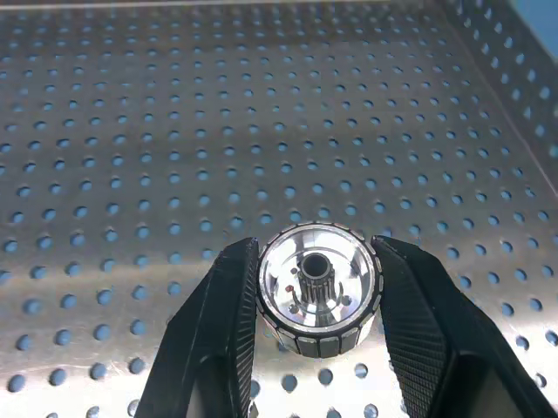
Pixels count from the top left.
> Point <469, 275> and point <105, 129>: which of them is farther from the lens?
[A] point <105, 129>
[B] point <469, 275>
[A]
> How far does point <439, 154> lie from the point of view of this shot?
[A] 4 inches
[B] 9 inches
[B]
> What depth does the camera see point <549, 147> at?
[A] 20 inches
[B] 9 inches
[B]
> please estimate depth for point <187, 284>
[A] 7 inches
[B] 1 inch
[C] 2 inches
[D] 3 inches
[A]
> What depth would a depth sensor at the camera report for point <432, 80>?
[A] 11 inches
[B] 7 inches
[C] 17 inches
[A]
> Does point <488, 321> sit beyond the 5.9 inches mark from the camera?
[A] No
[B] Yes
[A]
